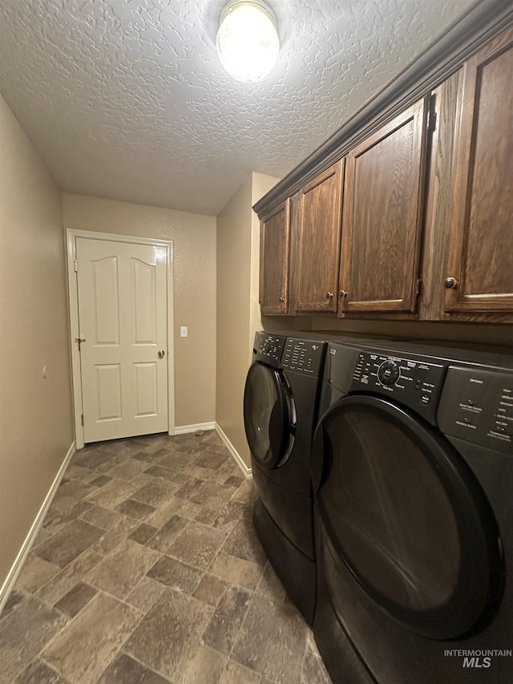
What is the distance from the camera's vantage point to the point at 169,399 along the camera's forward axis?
9.65ft

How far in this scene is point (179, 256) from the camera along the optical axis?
2.81 meters

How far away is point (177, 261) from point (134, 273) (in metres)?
0.46

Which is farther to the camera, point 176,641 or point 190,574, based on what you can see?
point 190,574

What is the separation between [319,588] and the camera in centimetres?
108

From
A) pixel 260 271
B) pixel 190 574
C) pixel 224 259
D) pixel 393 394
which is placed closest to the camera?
pixel 393 394

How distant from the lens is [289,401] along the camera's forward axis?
48.1 inches

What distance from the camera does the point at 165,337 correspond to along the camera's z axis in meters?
2.87

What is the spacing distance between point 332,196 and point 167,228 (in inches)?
77.9

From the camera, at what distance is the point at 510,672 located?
19.2 inches

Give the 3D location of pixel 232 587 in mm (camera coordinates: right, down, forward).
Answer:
(-123, 1236, 1310)

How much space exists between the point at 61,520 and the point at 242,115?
2.73 m

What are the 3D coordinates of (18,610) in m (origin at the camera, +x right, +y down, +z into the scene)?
(-1.09, 1.23, 1.19)

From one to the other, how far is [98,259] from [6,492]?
1989mm

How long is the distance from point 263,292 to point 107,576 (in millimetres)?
1931

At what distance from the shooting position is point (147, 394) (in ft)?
9.39

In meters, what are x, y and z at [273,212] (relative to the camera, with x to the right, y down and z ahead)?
(0.12, -0.92, 1.85)

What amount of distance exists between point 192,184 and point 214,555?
104 inches

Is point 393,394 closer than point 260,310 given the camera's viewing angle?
Yes

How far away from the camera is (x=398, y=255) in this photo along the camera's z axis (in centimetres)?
101

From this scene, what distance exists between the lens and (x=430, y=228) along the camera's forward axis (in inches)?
35.2

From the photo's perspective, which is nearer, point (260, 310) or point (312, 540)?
point (312, 540)

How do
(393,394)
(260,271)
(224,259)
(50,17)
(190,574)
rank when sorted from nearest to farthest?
(393,394), (50,17), (190,574), (260,271), (224,259)
